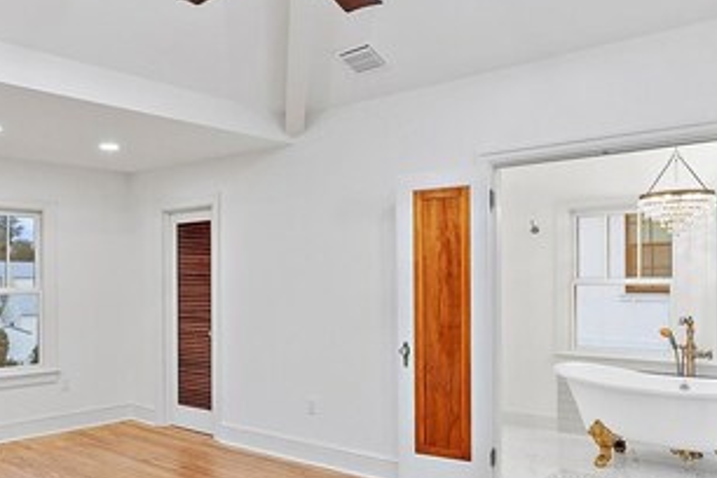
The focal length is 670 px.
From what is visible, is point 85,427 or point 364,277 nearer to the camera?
point 364,277

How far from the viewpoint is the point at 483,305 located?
4373mm

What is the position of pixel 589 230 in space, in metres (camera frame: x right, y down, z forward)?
(2.21, -0.05, 6.85)

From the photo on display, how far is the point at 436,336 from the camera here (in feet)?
14.9

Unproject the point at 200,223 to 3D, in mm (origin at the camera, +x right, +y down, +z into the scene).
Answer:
(-1577, -138, 6461)

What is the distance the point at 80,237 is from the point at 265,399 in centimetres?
260

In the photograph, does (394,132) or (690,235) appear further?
(690,235)

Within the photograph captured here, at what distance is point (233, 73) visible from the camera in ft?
15.5

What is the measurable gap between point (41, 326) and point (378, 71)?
4019mm

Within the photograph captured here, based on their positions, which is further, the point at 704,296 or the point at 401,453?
the point at 704,296

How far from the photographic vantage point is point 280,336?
18.3ft

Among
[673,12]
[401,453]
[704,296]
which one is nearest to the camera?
[673,12]

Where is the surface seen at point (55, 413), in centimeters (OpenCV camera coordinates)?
(-296, 170, 612)

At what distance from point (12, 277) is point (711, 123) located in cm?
567

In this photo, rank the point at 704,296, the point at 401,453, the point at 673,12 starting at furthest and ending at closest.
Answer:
the point at 704,296, the point at 401,453, the point at 673,12

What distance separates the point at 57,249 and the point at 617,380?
5210 millimetres

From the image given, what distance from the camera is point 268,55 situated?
4.70 m

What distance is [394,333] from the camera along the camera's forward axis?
489cm

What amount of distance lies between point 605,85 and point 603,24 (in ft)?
1.15

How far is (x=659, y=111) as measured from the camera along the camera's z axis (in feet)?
12.9

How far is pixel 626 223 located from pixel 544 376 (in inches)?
64.6

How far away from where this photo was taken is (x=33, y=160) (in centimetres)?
605

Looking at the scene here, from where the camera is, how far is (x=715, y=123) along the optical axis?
12.3 feet
